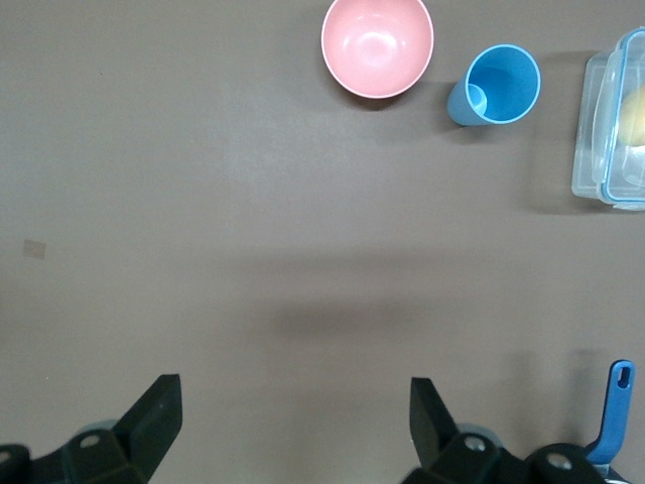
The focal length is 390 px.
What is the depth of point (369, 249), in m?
0.55
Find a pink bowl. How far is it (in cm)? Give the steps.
Position in the image: (377, 40)
Edge pixels: (323, 49), (431, 49)
Size in pixels = 431 − 323 = 108 px
Physical size ≈ 13.2 cm
Distance from the camera = focal length × physical size / size in pixels = 390 × 13.2 / 108 = 47.7 cm
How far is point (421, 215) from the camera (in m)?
0.55
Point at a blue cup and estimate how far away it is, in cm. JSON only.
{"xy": [498, 90], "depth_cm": 48.8}
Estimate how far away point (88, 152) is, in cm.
52.8
